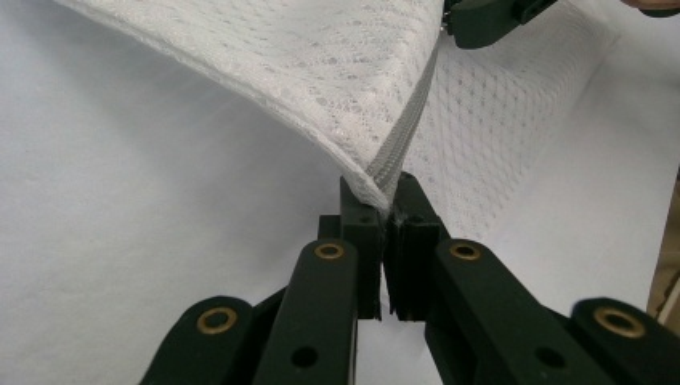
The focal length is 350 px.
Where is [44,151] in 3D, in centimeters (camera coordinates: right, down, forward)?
(-8.3, -1.2, 9.7)

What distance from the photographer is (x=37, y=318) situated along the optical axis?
8.7 cm

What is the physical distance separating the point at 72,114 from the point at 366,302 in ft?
0.329

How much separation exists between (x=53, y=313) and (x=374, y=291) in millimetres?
82

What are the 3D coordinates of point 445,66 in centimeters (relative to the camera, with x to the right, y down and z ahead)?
(5.0, -6.0, 16.6)

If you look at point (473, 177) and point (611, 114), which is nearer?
point (473, 177)

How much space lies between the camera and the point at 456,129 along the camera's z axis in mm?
160

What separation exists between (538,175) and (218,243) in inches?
6.07

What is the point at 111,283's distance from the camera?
95 millimetres

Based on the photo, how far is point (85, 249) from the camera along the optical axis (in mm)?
95

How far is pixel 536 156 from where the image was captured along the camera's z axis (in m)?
0.177

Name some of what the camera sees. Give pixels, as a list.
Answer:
- grey zipper (401, 137)

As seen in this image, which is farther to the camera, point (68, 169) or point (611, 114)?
point (611, 114)

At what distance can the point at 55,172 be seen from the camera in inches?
3.81

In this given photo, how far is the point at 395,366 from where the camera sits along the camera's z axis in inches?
4.65

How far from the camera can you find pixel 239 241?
0.362ft

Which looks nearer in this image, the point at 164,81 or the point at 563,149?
the point at 164,81

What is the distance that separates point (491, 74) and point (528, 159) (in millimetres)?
47
